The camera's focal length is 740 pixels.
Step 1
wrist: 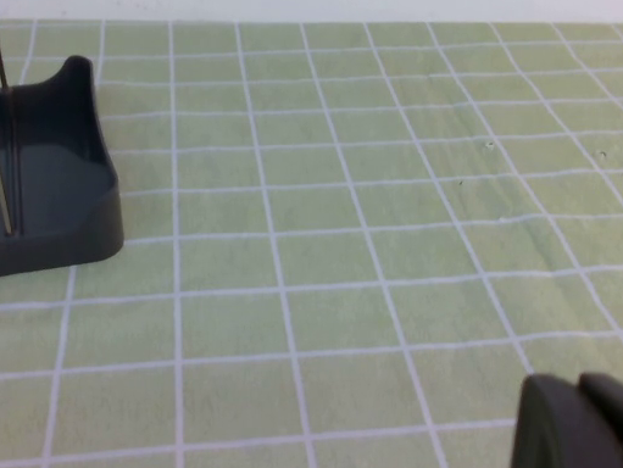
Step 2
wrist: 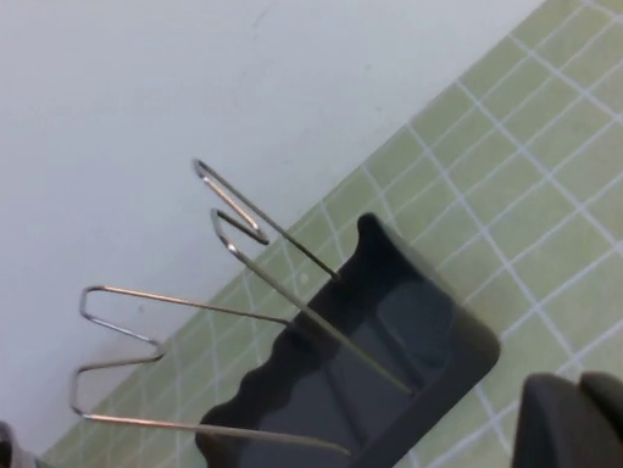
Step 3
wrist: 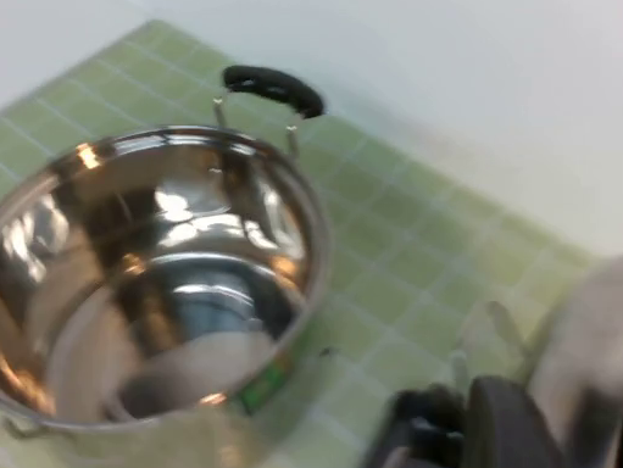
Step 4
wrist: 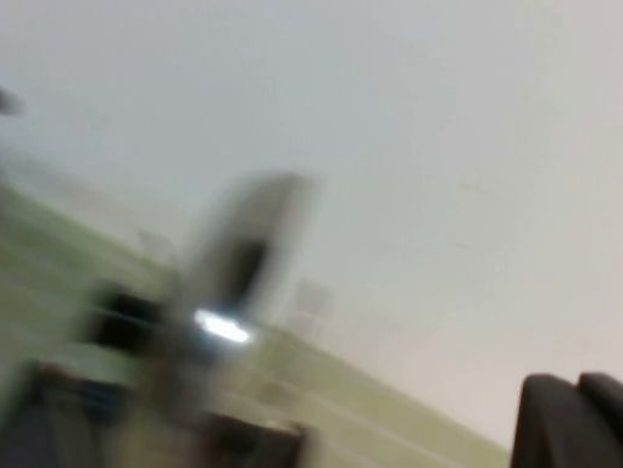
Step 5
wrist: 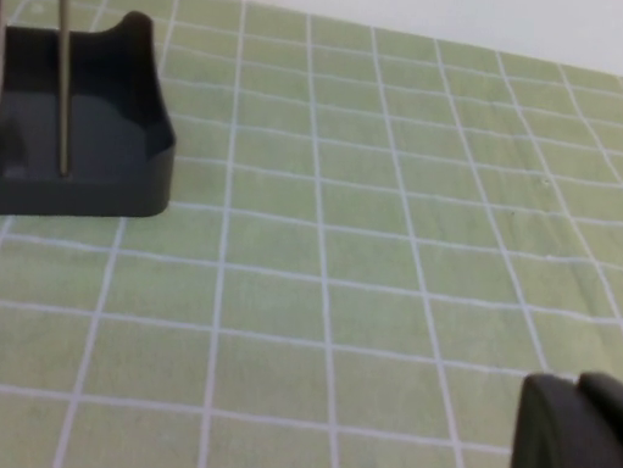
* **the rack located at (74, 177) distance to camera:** 328 millimetres
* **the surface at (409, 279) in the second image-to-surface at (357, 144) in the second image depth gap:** 118 millimetres
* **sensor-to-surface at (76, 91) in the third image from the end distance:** 734 millimetres
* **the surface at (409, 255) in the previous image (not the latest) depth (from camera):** 558 millimetres
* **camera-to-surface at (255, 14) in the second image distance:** 512 millimetres
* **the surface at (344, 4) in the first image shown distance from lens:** 555 millimetres
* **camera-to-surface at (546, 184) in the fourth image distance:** 491 millimetres
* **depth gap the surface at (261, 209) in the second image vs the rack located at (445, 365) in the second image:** 231 millimetres
